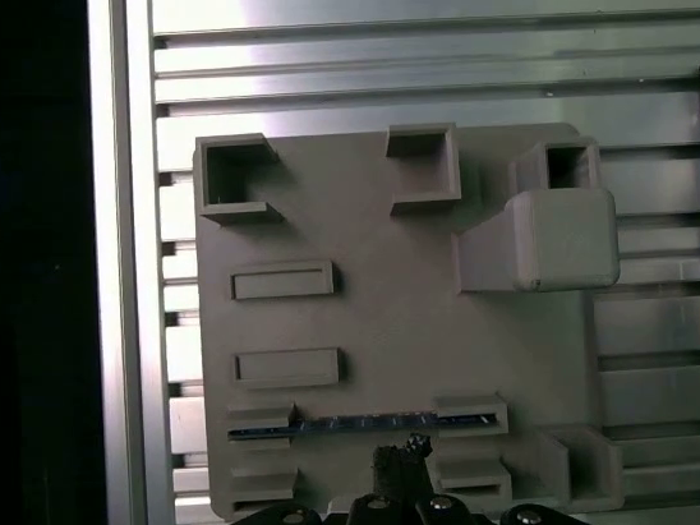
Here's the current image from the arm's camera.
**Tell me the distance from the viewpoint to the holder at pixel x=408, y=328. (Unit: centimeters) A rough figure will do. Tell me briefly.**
Close to 28cm.

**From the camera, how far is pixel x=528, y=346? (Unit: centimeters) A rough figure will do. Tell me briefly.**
The camera is 28cm from pixel x=528, y=346.

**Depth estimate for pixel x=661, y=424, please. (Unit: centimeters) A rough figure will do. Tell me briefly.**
28cm.

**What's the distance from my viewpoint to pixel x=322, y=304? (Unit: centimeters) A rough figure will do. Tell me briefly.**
Roughly 28cm.

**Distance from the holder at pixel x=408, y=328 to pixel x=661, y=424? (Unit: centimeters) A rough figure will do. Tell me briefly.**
Roughly 16cm in a straight line.

